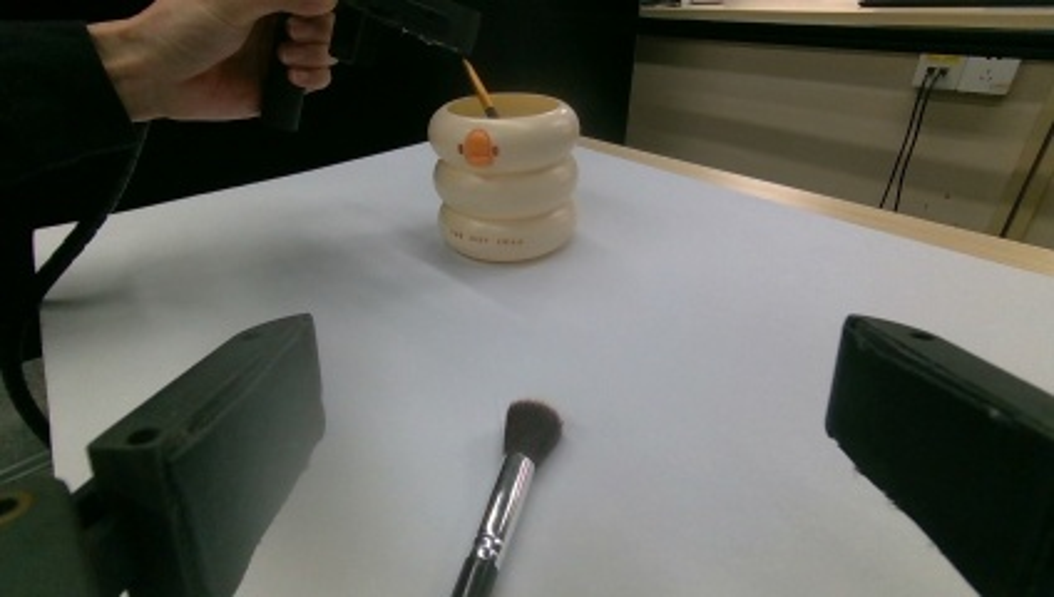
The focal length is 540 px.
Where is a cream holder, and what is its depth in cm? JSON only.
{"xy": [505, 167], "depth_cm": 33.8}
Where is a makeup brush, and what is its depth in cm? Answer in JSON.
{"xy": [533, 421], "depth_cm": 22.7}
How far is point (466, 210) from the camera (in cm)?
36.2
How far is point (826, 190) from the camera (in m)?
1.45
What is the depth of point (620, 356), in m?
0.29
